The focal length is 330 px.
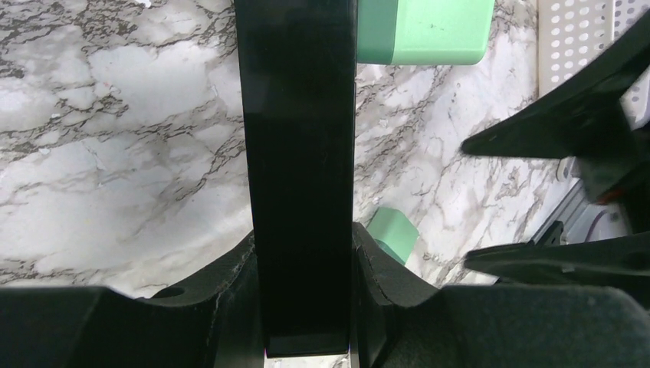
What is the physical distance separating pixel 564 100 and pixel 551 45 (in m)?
0.322

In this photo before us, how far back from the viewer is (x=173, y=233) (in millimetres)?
196

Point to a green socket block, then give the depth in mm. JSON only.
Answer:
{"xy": [425, 31], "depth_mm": 100}

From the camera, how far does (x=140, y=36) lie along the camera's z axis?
17.5 cm

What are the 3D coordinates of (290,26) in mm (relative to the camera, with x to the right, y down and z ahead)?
(-9, -39, 80)

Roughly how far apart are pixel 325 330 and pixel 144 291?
0.130 m

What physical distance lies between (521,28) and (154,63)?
0.443 metres

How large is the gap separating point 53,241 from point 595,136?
318mm

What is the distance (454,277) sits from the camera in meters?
0.387

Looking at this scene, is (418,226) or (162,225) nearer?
(162,225)

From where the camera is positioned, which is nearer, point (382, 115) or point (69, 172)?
point (69, 172)

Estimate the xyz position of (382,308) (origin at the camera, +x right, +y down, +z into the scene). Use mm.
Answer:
(10, 22, 60)

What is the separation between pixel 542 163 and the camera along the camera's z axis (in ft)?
1.653

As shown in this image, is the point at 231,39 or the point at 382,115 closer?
the point at 231,39

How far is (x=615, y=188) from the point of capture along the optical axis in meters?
0.195

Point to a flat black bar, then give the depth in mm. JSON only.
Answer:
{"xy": [303, 153], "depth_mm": 92}

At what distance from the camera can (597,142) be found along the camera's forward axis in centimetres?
21.2

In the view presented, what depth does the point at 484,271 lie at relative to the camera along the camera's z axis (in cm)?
19.5

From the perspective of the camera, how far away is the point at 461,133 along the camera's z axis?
36.5 centimetres
